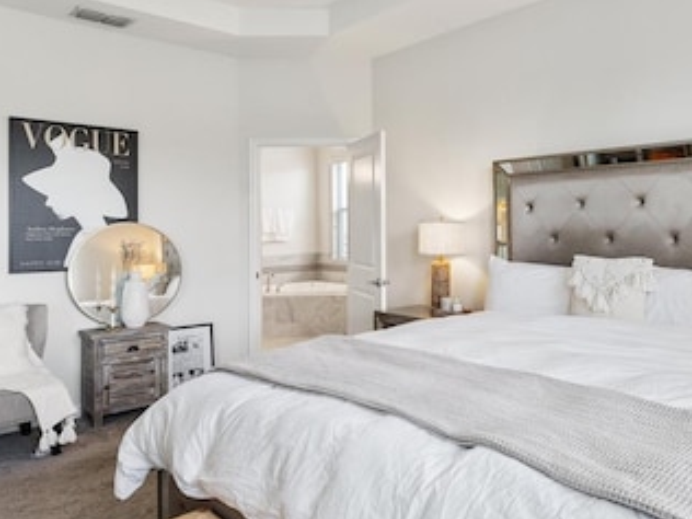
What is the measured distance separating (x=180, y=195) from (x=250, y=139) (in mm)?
710

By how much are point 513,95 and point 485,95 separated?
0.82ft

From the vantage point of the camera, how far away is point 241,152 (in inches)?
201

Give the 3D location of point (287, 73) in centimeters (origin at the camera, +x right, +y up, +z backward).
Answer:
(-44, 154, -498)

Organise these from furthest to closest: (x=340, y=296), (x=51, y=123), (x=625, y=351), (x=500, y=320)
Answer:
(x=340, y=296), (x=51, y=123), (x=500, y=320), (x=625, y=351)

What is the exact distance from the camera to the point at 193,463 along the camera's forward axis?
1.97 meters

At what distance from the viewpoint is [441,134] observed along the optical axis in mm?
4331

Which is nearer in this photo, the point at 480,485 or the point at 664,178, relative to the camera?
the point at 480,485

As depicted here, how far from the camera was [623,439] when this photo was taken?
1.28 meters

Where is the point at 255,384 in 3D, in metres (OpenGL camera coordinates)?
(-0.27, -0.40, -2.06)

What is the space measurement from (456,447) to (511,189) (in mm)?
2597

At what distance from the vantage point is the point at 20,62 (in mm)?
4250

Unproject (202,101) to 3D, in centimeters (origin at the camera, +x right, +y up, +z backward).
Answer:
(-109, 127, -495)

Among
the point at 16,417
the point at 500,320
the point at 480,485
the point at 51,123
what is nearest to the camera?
the point at 480,485

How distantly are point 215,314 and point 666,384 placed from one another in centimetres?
392

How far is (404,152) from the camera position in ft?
15.4

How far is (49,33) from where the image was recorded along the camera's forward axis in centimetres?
433

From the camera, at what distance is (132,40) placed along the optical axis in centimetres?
463

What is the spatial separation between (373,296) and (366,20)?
1.94 meters

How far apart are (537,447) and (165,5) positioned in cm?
395

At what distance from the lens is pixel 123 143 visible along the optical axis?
4.62 metres

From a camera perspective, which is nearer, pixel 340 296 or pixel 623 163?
pixel 623 163

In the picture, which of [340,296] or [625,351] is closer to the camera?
[625,351]
